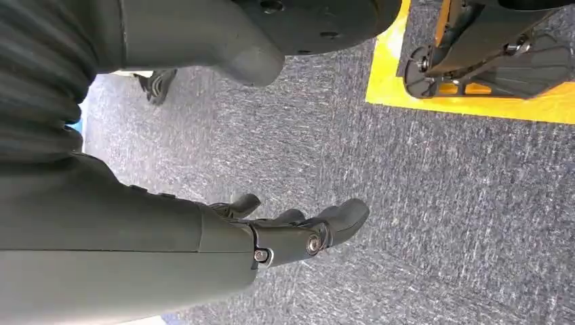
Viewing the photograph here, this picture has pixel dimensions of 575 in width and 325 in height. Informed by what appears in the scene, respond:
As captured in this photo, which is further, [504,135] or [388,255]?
[388,255]

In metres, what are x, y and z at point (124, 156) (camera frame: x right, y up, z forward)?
(-1.095, 0.057, 1.952)

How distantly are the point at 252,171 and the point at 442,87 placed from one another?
657mm

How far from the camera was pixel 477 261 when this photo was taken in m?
0.565

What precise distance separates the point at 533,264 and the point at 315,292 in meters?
0.535

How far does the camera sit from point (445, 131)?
23.72 inches

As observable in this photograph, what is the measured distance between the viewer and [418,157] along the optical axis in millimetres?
642

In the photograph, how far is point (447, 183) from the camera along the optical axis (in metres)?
0.600

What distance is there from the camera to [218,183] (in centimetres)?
119.1

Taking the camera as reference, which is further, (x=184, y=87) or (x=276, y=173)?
(x=184, y=87)

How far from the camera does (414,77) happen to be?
63.0 centimetres

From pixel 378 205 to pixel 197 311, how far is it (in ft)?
3.466

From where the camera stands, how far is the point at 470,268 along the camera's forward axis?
573 millimetres

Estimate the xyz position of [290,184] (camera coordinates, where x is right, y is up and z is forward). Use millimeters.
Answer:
(8, -62, 918)

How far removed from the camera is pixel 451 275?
1.961 ft

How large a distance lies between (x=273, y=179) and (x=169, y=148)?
0.773 meters

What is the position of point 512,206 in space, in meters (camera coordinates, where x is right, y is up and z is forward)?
(0.406, -0.075, 0.525)

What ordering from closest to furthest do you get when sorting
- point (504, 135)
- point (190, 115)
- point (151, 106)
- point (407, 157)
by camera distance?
1. point (504, 135)
2. point (407, 157)
3. point (190, 115)
4. point (151, 106)

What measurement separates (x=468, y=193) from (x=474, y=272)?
0.505 feet

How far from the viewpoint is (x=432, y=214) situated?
623 mm

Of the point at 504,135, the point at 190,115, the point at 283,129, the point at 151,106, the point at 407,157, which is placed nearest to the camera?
the point at 504,135

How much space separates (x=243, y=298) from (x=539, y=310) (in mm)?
884
